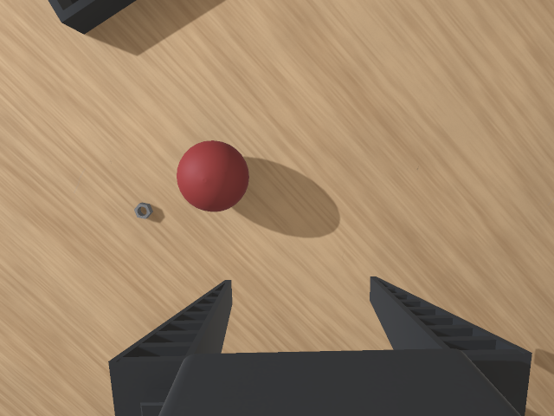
the ball at (212, 176) to the nut at (140, 213) straight line (mm):
103
the surface at (29, 383) to the surface at (283, 135) straight line (mm):
360
the surface at (508, 110) to the surface at (106, 139) straight line (mm):
343
the surface at (82, 348) to the surface at (209, 57) straight line (mm):
304
